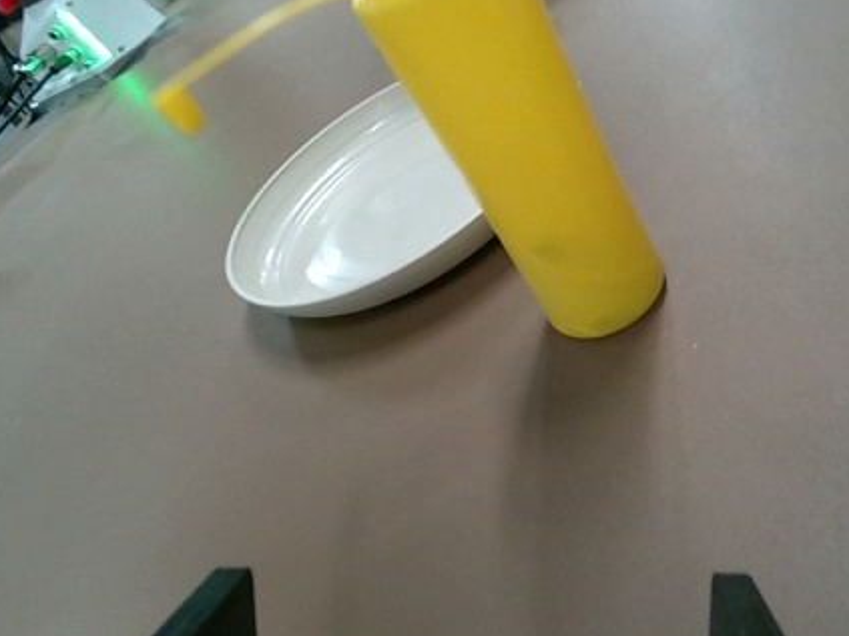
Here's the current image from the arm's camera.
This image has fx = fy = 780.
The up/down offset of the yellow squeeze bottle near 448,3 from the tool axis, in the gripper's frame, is 5.2 inches up.
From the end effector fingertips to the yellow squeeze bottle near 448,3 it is 5.4 inches.
